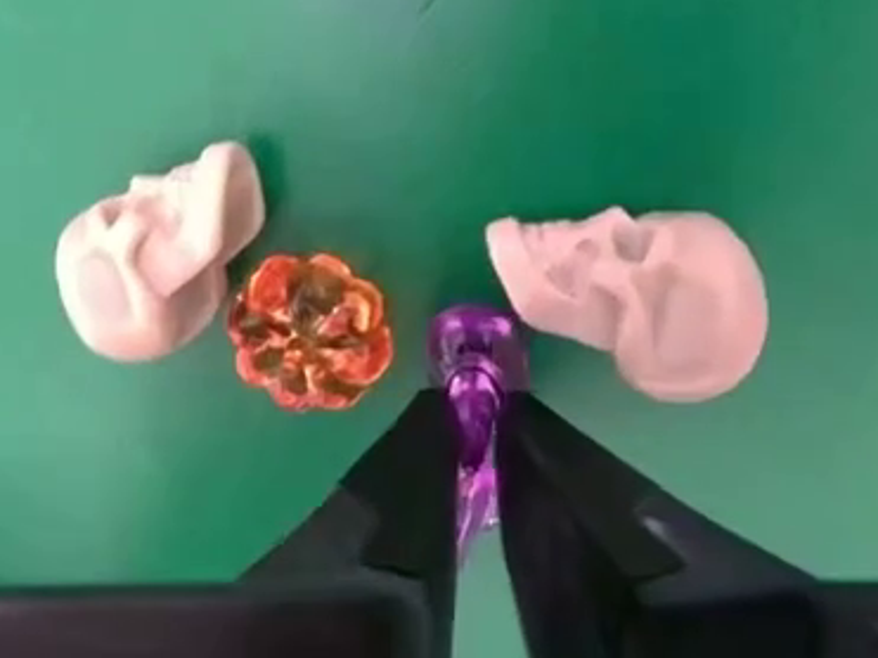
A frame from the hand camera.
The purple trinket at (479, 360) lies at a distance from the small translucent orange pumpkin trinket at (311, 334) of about 24 millimeters.
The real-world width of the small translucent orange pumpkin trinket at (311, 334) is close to 23 millimeters.
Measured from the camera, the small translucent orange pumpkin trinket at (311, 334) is 108 millimeters away.
